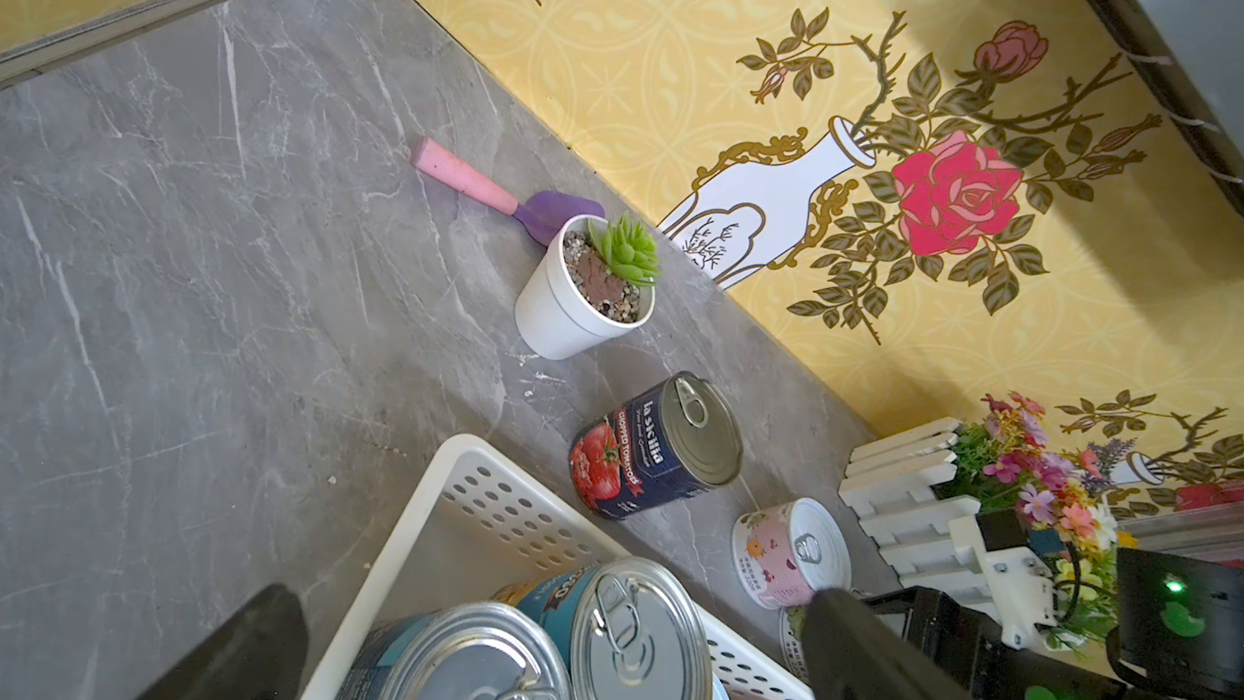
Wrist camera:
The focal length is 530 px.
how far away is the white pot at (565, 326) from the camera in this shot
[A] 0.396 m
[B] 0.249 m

A

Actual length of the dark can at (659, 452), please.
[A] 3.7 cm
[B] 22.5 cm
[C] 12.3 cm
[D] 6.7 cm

C

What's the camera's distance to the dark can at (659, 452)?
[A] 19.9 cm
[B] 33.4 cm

B

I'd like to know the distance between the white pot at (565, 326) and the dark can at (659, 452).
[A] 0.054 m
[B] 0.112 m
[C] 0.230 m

B

